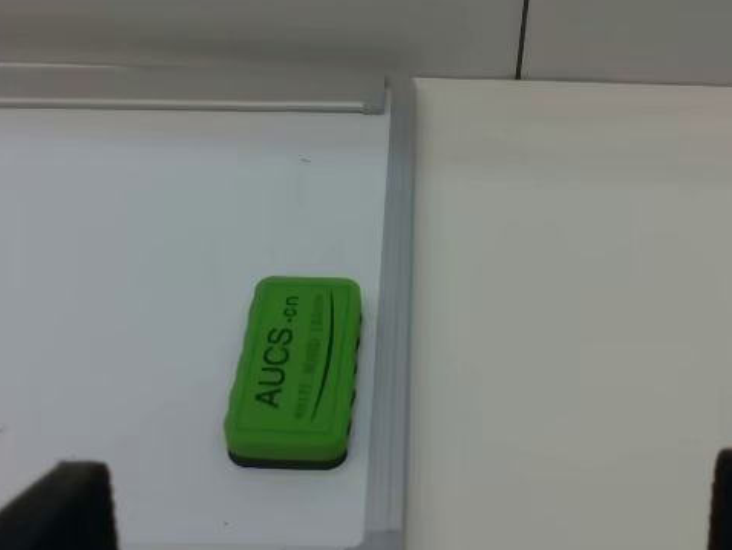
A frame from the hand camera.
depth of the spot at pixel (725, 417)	45 centimeters
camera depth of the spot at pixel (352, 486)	43 centimeters
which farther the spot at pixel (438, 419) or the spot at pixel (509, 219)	The spot at pixel (509, 219)
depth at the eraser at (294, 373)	45 centimeters
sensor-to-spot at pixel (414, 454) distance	45 centimeters
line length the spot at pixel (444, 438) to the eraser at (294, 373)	8 centimeters
